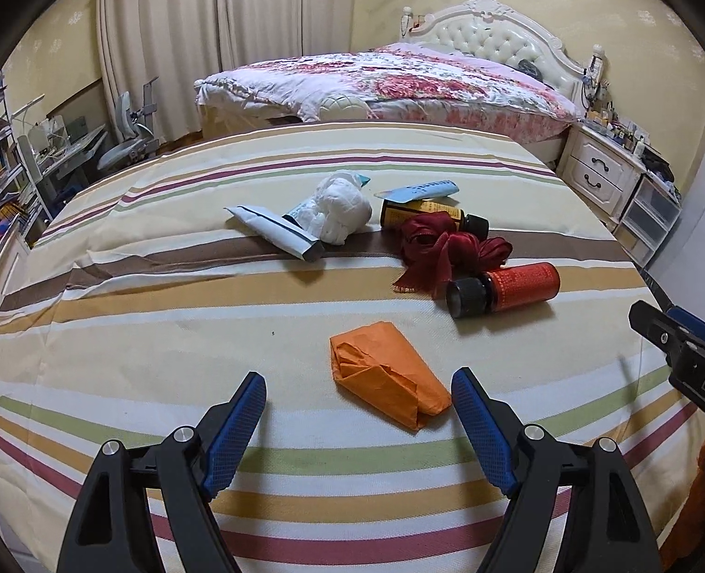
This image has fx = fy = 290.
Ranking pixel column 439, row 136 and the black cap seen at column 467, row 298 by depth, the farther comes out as pixel column 439, row 136.
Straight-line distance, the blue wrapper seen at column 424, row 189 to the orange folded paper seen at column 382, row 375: 0.128 metres.
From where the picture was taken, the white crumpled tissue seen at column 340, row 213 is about 0.159 metres away.
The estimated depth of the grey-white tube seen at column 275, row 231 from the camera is 0.167 metres.
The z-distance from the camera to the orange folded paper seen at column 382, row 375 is 0.109 metres.
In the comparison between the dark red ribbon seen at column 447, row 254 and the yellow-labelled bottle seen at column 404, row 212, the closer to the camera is the dark red ribbon.
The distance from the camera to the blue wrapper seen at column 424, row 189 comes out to 0.180 metres.
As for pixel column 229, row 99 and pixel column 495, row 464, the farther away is pixel column 229, row 99.
